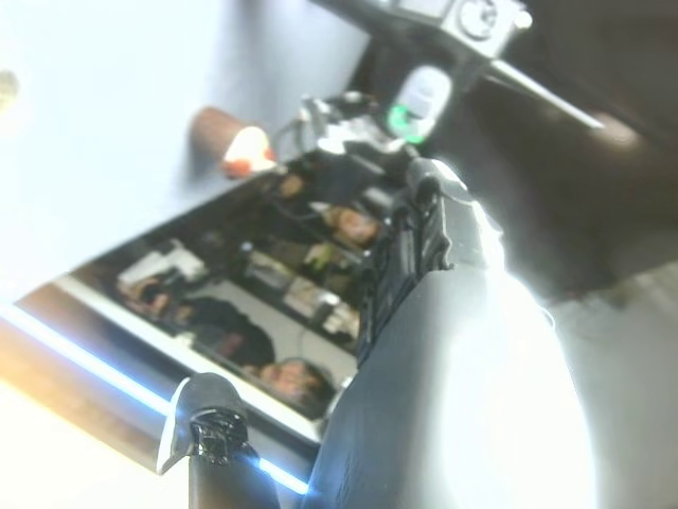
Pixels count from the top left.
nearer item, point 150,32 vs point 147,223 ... point 150,32
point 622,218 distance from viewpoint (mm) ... 797
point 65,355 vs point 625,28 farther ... point 625,28
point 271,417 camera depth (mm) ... 550
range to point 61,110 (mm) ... 218
